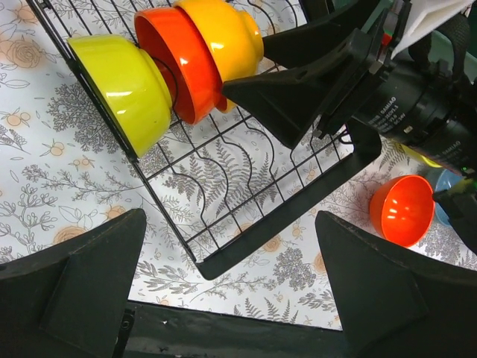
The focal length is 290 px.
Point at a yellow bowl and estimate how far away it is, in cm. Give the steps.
Location: (127, 77)
Edge pixels: (98, 35), (162, 135)
Size in pixels = √((162 − 98)² + (135 − 35)²) = 119 px
Actual size ≈ 9.2 cm
Distance from the camera = focal length × actual size ÷ size in pixels = 290 × 9.2 ÷ 119 = 22.4 cm
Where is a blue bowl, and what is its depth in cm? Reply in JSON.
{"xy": [443, 179], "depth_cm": 49.2}
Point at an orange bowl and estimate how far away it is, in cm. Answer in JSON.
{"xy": [401, 205], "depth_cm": 47.3}
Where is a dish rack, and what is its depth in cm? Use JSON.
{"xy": [244, 186], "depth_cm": 39.5}
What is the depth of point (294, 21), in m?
0.390
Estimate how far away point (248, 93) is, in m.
0.240
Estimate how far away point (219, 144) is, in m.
0.375
